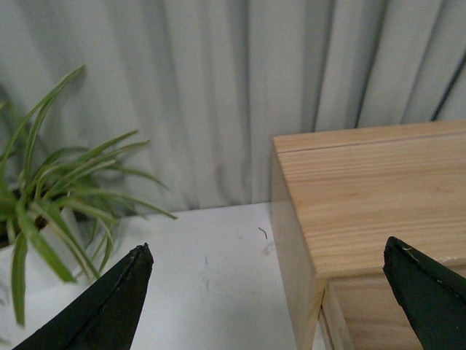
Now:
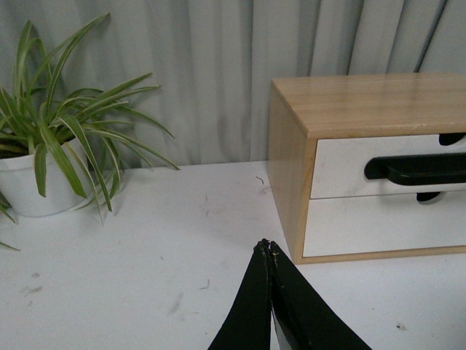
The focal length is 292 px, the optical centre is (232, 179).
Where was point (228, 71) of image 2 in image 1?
[223, 122]
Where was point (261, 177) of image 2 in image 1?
[264, 228]
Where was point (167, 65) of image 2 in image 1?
[155, 119]
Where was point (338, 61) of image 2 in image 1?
[348, 105]
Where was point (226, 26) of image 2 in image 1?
[218, 77]
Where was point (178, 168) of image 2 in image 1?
[176, 217]
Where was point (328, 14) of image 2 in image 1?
[338, 60]
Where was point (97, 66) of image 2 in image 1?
[77, 124]
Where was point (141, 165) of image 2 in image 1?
[137, 213]
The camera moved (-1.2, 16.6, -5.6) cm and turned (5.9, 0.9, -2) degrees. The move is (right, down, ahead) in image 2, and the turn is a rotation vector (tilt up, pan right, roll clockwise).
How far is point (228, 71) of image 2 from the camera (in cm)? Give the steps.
Match in image 1: (223, 122)
Lens distortion: small
With the camera's turn undone = (223, 122) rotated by (-5.9, -0.9, 2) degrees = (220, 152)
Parallax in y = 152 - 71 = 81 px
Pixels from centre = 152 - 179 = -27 px
Depth = (focal length · move down - pixels from centre · move ahead) / parallax = (292 · 16.6 - (-27) · (-5.6)) / 81 = (4847.2 - 151.2) / 81 = 4696 / 81 = 58.0 cm
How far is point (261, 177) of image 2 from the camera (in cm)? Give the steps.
Match in image 1: (264, 228)
Lens distortion: small
With the camera's turn undone = (264, 228) rotated by (-5.9, -0.9, 2) degrees = (258, 261)
Parallax in y = 261 - 177 = 84 px
Pixels from centre = 261 - 179 = 82 px
Depth = (focal length · move down - pixels from centre · move ahead) / parallax = (292 · 16.6 - 82 · (-5.6)) / 84 = (4847.2 - (-459.2)) / 84 = 5306.4 / 84 = 63.2 cm
